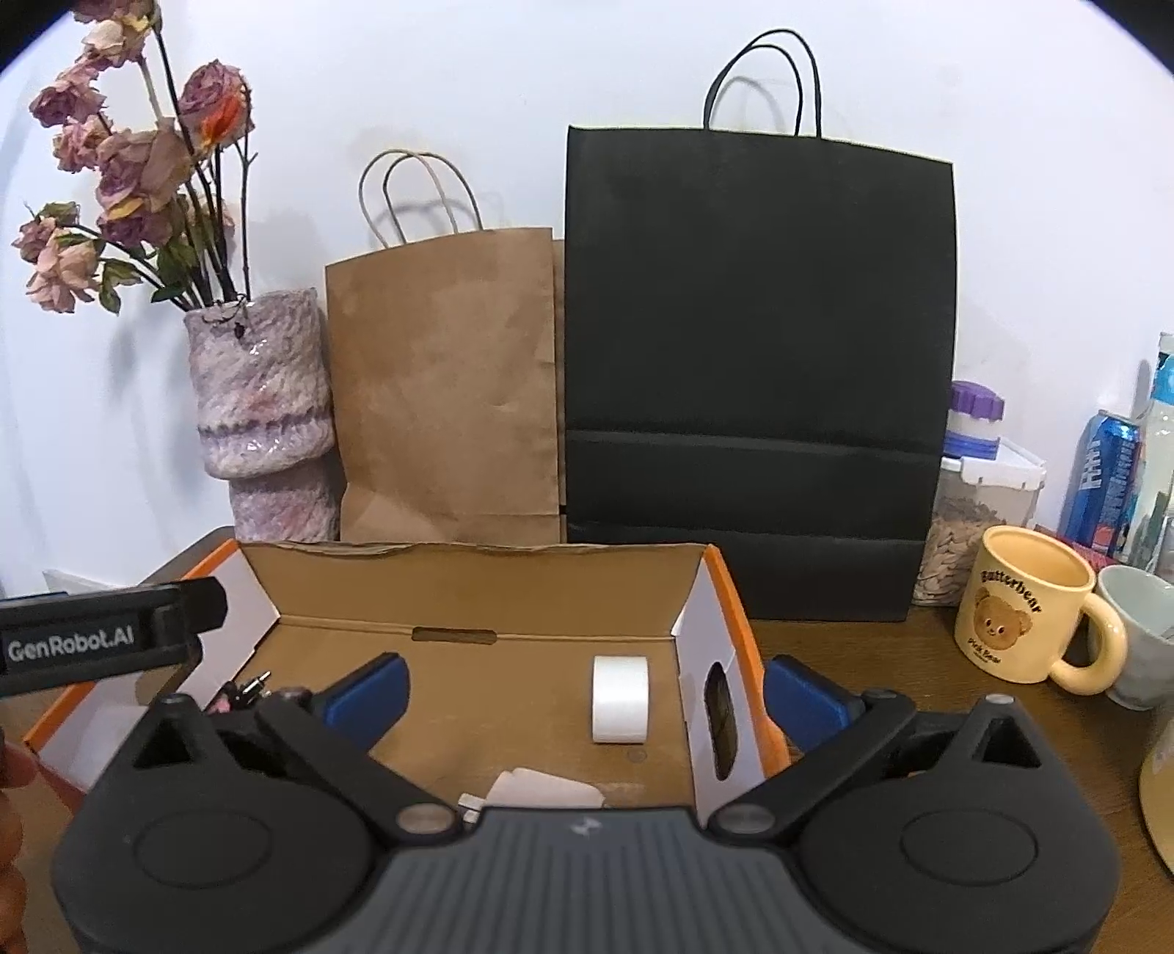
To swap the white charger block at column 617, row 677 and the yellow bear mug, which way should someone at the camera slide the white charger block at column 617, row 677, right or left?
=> right
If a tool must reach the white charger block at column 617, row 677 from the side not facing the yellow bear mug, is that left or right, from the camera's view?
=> left
